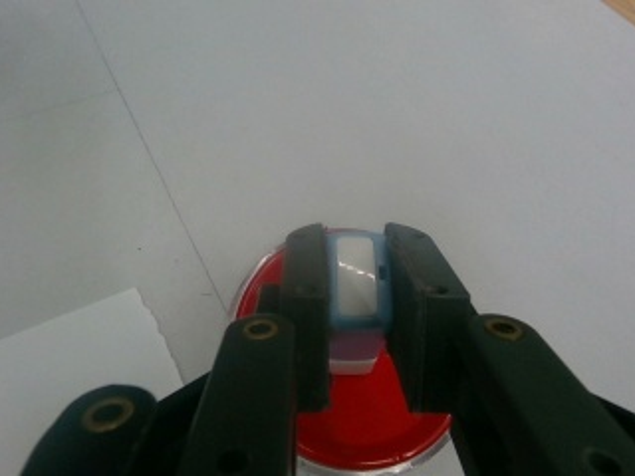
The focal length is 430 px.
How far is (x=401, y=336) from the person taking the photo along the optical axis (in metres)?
0.080

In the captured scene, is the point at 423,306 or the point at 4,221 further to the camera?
the point at 4,221

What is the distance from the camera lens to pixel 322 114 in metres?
0.202

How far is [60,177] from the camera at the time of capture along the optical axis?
0.558 feet

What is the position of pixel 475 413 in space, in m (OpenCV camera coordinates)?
(0.024, 0.027, 0.066)

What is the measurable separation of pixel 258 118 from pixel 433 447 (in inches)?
5.86

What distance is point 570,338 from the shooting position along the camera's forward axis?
0.160 metres

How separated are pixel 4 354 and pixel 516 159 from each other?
0.709ft

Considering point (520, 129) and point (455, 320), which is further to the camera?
point (520, 129)

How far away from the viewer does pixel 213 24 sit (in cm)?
22.5

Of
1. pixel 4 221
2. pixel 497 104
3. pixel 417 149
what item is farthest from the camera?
pixel 497 104

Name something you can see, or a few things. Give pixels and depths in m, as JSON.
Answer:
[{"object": "red dish", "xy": [364, 417], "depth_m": 0.126}]

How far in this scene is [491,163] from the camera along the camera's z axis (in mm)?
198

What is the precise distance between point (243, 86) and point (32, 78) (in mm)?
95

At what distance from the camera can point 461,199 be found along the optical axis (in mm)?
186

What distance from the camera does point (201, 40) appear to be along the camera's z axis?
0.218 meters

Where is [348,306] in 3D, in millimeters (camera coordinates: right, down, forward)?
(6, 13, 83)

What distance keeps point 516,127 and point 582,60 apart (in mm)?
79
